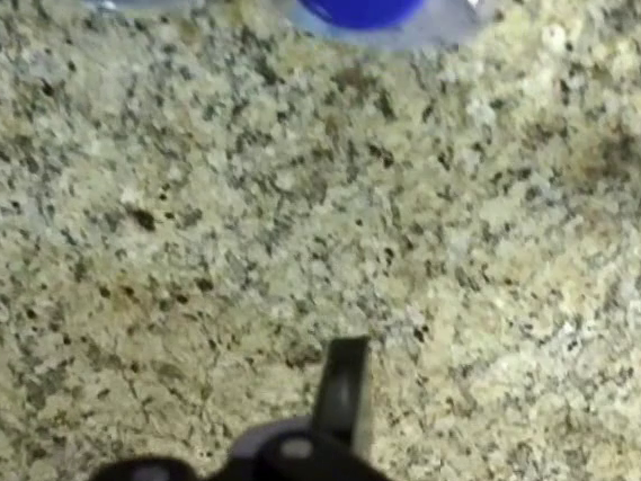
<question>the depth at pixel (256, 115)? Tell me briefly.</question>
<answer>Depth: 0.364 meters.</answer>
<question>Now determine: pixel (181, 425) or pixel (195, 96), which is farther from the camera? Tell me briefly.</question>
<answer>It's pixel (181, 425).</answer>
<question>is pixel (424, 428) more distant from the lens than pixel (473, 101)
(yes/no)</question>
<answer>Yes</answer>
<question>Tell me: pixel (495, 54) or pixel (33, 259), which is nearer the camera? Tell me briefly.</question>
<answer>pixel (495, 54)</answer>
